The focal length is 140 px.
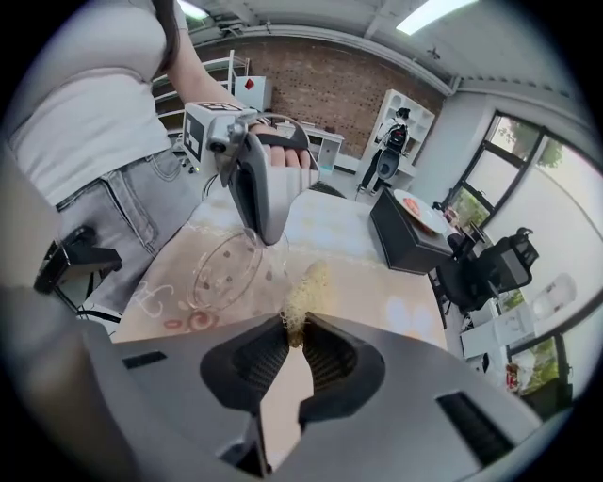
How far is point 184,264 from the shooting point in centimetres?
20.9

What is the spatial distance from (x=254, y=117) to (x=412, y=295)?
1.323ft

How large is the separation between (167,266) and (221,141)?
22.7cm

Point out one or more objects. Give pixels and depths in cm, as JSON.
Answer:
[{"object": "cup", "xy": [224, 274], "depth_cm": 21.5}, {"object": "brush", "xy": [306, 287], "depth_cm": 12.2}]

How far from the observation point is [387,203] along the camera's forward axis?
31.9cm

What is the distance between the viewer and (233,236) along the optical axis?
265 mm

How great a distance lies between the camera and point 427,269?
0.862 feet

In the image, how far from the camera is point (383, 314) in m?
0.213

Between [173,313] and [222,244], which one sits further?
[222,244]

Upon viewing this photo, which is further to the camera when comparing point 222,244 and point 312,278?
point 222,244

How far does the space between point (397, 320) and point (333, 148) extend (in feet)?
9.676

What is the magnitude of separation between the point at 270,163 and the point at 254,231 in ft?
0.254

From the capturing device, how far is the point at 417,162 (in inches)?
86.95

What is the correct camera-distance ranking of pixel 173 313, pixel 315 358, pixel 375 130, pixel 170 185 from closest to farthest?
pixel 315 358 → pixel 173 313 → pixel 170 185 → pixel 375 130

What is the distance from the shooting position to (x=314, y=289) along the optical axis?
12.4 cm

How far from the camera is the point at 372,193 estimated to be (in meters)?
2.471

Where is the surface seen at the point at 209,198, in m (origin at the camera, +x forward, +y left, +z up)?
(0.327, 0.229, 0.119)

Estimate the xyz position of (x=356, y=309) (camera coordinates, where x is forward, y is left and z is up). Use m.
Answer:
(0.215, -0.098, -0.109)
